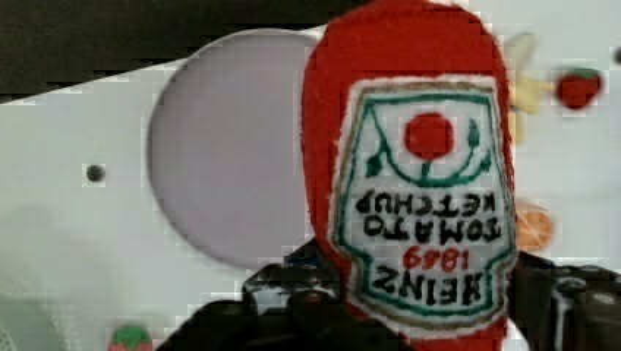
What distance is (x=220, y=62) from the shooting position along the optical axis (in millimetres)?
441

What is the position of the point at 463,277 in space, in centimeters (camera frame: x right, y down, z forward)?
(3.9, 2.9, 12.2)

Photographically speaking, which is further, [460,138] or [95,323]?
[95,323]

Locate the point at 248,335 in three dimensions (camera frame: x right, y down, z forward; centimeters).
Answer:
(-1.5, 3.5, 9.7)

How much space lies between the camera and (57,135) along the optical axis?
45.4 centimetres

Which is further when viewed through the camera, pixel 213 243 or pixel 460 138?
pixel 213 243

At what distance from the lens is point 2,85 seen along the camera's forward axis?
1.10m

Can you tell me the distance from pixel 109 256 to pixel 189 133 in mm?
155

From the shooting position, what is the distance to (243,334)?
0.10 metres

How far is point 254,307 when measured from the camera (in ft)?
0.35

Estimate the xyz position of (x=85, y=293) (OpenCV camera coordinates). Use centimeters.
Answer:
(-23.9, 12.6, 46.8)

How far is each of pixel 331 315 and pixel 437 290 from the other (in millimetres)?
35

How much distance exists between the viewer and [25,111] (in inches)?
17.82

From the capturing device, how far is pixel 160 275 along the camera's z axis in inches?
18.34

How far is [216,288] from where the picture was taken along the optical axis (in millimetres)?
466

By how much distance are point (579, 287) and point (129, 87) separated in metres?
0.43

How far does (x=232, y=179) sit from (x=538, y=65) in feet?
1.07

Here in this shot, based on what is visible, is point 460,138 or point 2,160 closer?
point 460,138

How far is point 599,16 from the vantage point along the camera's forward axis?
454 mm

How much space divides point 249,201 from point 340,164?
33.7 centimetres

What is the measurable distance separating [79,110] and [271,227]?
224mm
